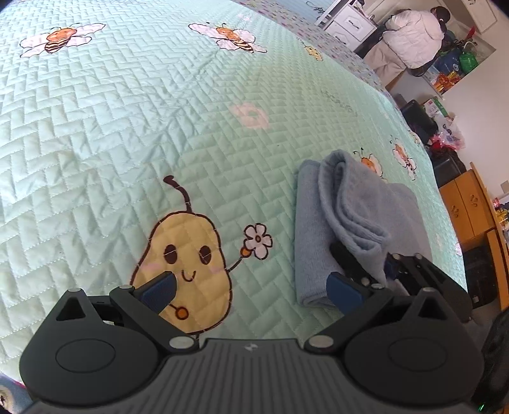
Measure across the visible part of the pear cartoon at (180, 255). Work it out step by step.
True size ~ 6.5 cm
Endpoints: (147, 244), (229, 271)
Size in pixels = sqrt((229 - 147)**2 + (271 - 244)**2) = 86 px
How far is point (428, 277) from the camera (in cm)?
16.0
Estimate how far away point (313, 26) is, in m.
1.012
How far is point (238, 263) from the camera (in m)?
0.188
